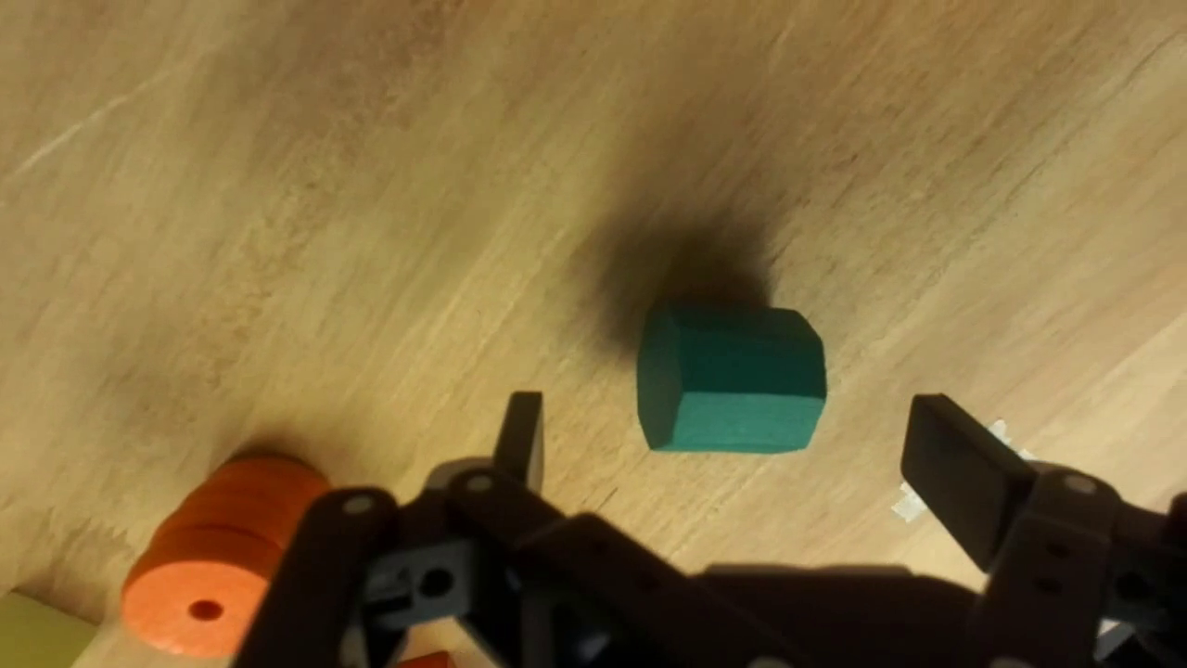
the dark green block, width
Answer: approx. 2.0 inches
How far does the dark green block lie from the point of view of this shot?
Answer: approx. 6.4 inches
